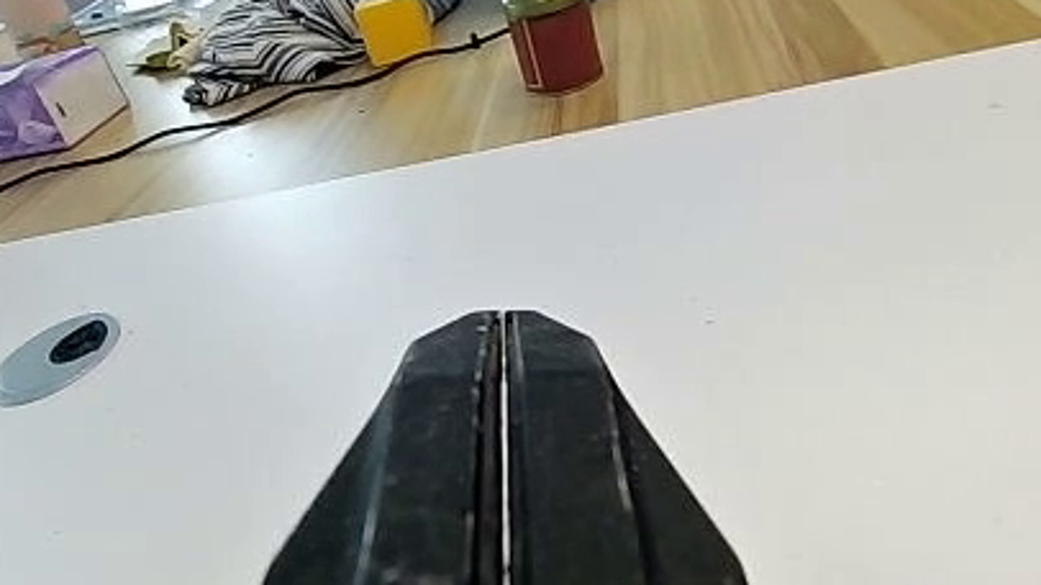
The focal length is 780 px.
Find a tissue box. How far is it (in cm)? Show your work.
Position in the image: (39, 106)
Edge pixels: (7, 68), (26, 156)
Apparent size = sqrt((26 - 7)**2 + (156 - 68)**2) = 90 px
Real size ~ 7.4 cm
Distance from the camera = focal length * real size / apparent size = 780 * 7.4 / 90 = 64.1 cm
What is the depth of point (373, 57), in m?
0.64
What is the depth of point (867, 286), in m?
0.26
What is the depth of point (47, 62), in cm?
67.2
